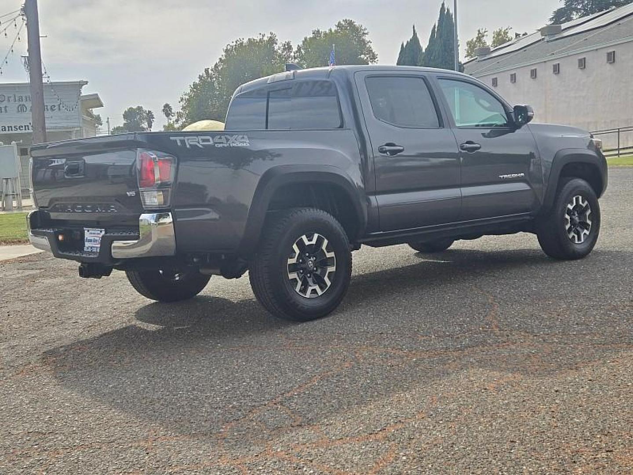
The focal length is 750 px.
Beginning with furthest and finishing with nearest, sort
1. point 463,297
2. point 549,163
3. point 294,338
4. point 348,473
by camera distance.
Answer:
point 549,163 → point 463,297 → point 294,338 → point 348,473

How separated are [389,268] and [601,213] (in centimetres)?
543

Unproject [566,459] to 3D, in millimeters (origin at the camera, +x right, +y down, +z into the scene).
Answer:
(1046, 930, 3154)

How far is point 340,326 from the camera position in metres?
5.57

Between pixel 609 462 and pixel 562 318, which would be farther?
pixel 562 318

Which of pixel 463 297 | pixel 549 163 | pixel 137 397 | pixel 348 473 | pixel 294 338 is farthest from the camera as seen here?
pixel 549 163

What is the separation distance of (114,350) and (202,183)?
4.41 ft

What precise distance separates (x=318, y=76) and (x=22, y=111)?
105 feet

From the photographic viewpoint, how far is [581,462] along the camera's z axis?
10.3 feet

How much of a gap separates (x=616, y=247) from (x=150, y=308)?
5.15 meters

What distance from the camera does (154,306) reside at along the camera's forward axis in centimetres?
681

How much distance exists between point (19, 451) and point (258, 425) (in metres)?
1.13

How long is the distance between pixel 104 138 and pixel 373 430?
2.87m

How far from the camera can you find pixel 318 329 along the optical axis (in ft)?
18.1

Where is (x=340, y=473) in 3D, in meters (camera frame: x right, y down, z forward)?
(0.10, 0.98, 3.13)

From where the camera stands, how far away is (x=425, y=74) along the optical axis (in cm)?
702

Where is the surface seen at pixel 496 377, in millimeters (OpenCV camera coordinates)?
(1007, 783, 4227)

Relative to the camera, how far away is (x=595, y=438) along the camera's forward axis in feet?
11.0

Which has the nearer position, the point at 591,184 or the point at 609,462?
the point at 609,462

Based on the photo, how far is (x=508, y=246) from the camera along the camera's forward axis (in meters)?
9.27

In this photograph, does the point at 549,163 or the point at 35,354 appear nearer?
the point at 35,354

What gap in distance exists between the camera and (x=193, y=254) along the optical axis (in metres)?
5.44

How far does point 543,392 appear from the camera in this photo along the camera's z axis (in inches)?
155
